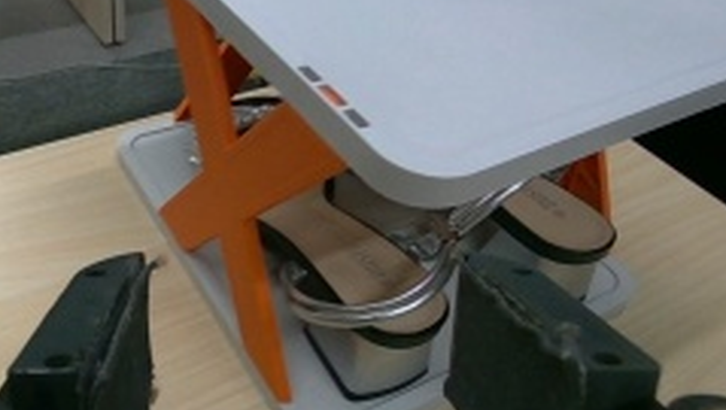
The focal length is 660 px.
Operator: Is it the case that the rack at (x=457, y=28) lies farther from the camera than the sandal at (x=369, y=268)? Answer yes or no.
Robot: no
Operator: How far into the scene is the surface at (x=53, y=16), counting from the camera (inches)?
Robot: It's 67.9 in away.
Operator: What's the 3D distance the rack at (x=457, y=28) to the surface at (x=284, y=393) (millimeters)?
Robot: Somewhere around 177 mm.
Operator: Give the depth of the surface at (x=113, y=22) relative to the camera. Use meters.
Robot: Somewhere near 1.651 m.
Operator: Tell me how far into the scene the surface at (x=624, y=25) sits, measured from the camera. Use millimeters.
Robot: Its depth is about 296 mm.
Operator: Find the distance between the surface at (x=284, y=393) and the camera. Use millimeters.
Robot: 307 mm or so.
